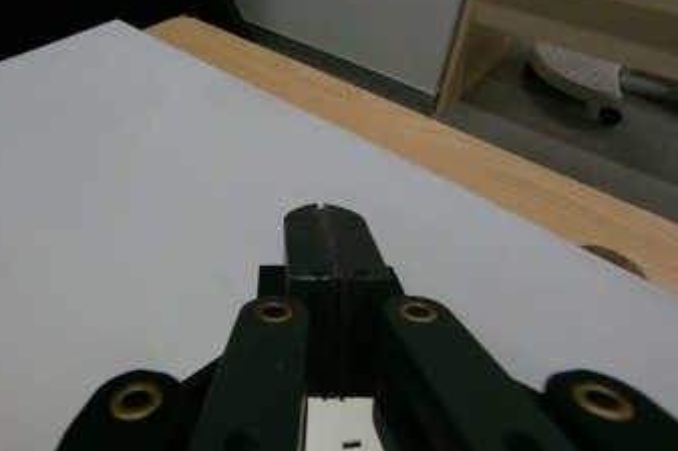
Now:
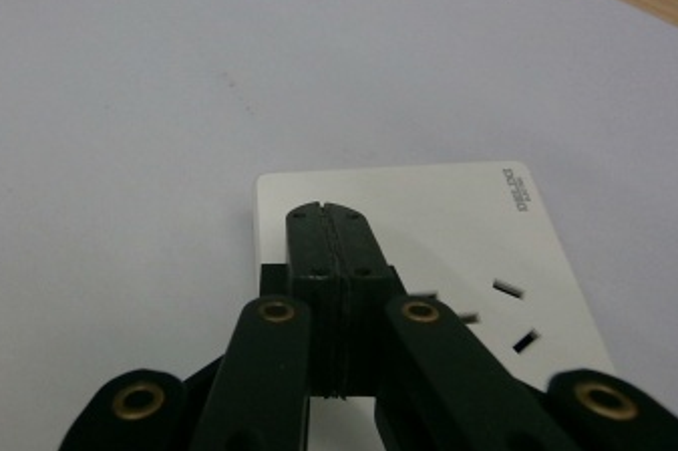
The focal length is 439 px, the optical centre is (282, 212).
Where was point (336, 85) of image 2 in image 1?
hidden
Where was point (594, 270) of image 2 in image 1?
hidden
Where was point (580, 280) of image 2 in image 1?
hidden
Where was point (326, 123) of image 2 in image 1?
hidden
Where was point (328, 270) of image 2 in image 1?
on the gripper
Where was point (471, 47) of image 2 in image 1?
[392, 244]
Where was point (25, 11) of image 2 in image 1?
[78, 228]
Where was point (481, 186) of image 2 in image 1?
hidden
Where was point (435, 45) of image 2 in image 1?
hidden
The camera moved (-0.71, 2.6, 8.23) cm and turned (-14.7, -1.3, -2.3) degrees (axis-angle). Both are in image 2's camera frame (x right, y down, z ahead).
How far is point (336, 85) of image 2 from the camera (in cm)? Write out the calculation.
Same point in image 1: hidden, so can't triangulate
Depth ≈ 18.3 cm
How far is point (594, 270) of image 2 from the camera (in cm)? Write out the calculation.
Same point in image 1: hidden, so can't triangulate
Depth ≈ 14.4 cm
